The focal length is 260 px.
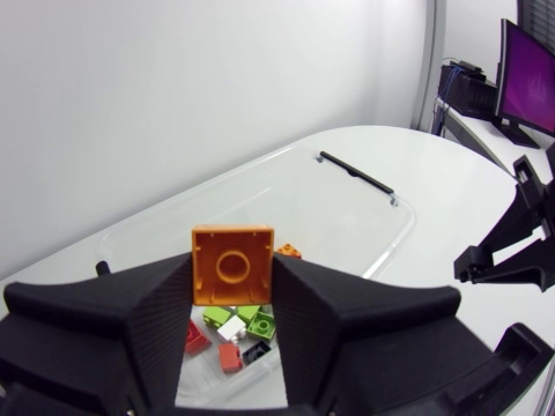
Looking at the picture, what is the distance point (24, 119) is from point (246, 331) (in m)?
0.47

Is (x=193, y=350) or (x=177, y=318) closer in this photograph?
(x=177, y=318)

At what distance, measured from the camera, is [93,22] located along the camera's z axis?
25.3cm

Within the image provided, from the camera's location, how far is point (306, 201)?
369mm

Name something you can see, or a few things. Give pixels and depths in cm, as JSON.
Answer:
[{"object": "orange duplo brick", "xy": [235, 262], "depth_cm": 10.0}]

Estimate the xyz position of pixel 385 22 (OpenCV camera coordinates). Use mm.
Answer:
(461, -695, 772)

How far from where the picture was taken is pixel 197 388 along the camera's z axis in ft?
0.84

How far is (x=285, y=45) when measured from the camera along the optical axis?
54.2 cm

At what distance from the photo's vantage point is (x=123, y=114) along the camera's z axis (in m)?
0.38

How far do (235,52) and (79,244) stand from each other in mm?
510

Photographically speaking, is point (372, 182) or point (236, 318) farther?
point (236, 318)

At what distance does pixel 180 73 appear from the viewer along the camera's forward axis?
41.6 cm

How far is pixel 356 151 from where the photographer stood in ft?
2.24

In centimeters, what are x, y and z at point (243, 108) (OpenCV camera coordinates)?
(-7.3, -22.6, 56.0)

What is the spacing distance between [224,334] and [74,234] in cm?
37.9

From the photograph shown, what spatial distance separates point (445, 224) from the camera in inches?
18.93

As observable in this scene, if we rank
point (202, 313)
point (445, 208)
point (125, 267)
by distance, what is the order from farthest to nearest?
1. point (445, 208)
2. point (202, 313)
3. point (125, 267)

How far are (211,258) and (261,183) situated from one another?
0.746ft
